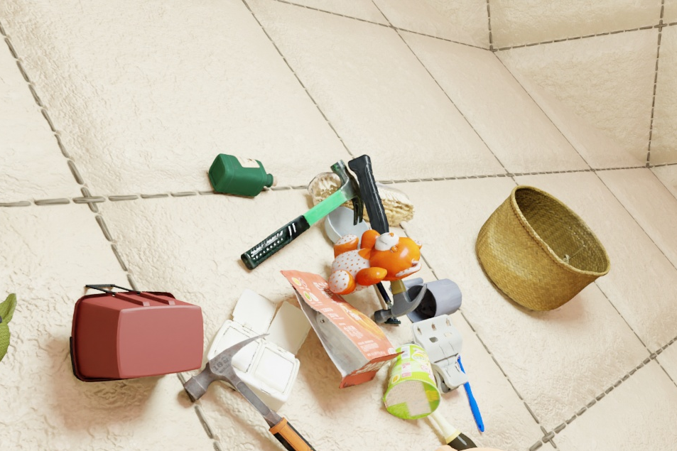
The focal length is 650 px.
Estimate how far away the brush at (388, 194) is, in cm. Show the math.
Opposite edges: (309, 183), (414, 213)
Physical span parallel to the image plane ≈ 24.0 cm
Span in the image = √((414 − 309)² + (213 − 183)²) = 109 px
Distance = focal length × physical span / span in the image = 650 × 24.0 / 109 = 143.1 cm
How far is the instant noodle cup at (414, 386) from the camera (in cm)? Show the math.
Opposite edges: (411, 343), (411, 420)
Physical span parallel to the image plane ≈ 13.7 cm
Span in the image = 420 − 343 = 77 px
Distance = focal length × physical span / span in the image = 650 × 13.7 / 77 = 115.6 cm
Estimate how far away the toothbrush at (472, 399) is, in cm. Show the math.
Opposite edges: (457, 359), (483, 432)
Physical span parallel to the image plane ≈ 15.5 cm
Span in the image = √((483 − 457)² + (432 − 359)²) = 77 px
Distance = focal length × physical span / span in the image = 650 × 15.5 / 77 = 130.8 cm
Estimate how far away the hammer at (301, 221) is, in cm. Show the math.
Opposite edges: (247, 269), (348, 170)
Physical span parallel to the image plane ≈ 27.1 cm
Span in the image = √((348 − 247)² + (269 − 170)²) = 141 px
Distance = focal length × physical span / span in the image = 650 × 27.1 / 141 = 124.9 cm
